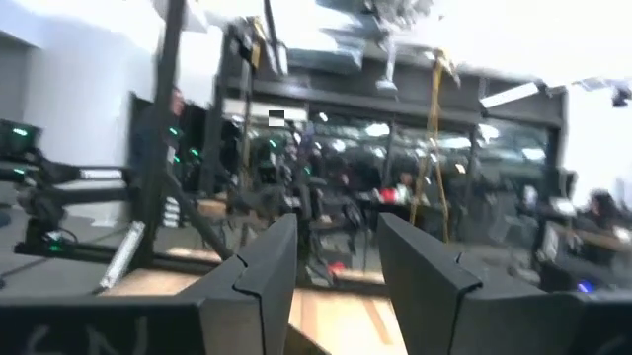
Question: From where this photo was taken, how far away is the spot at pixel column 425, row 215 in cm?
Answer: About 410 cm.

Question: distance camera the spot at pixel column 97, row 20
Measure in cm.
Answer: About 344 cm.

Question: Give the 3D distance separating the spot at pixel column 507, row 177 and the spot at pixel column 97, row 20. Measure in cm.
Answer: About 527 cm.

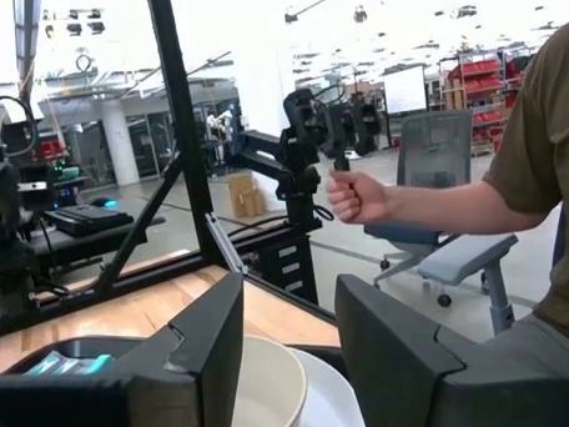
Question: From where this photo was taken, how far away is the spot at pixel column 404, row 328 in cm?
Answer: About 7 cm.

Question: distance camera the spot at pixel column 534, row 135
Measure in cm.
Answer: About 54 cm.

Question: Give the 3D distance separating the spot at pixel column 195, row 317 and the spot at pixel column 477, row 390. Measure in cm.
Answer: About 5 cm.

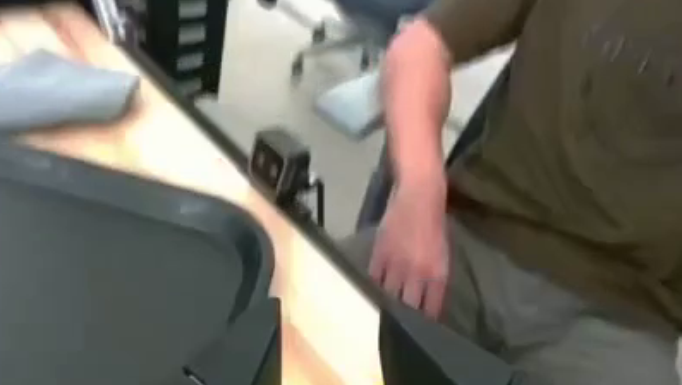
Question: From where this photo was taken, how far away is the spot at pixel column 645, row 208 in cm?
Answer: About 54 cm.

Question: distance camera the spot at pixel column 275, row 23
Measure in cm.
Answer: About 252 cm.

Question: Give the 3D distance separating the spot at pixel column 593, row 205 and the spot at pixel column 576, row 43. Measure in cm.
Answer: About 15 cm.

